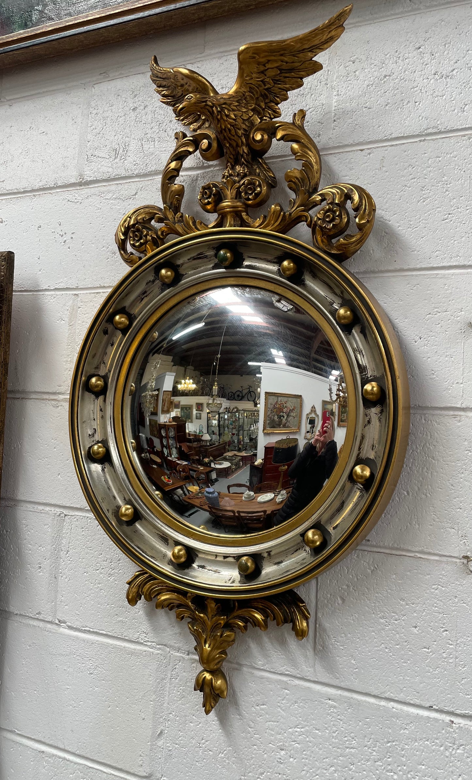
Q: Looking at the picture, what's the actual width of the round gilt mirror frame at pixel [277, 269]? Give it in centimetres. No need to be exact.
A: About 48 cm, judging by the image.
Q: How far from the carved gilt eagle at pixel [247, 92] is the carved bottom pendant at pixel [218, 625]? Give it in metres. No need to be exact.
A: Straight line: 0.80 m.
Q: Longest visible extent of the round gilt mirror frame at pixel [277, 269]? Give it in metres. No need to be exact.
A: About 1.00 m, I think.
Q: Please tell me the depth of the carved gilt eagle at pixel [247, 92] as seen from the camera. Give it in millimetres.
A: Roughly 1059 mm from the viewpoint.
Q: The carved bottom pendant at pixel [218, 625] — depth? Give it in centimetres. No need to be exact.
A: Maybe 104 cm.
